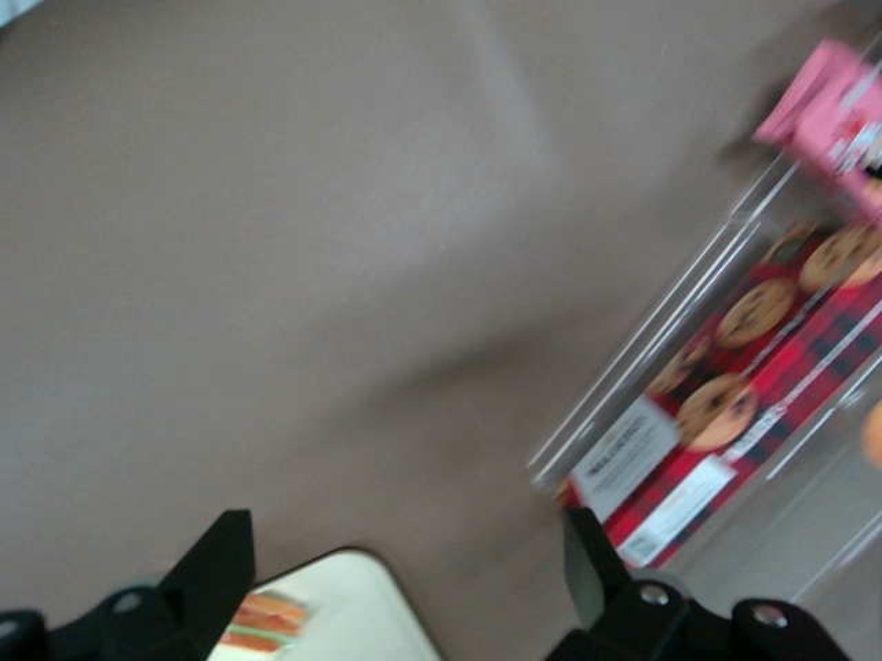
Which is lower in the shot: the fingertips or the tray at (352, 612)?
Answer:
The tray at (352, 612).
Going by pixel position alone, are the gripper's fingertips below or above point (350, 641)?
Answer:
Above.
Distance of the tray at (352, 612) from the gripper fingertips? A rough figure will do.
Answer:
34 cm.
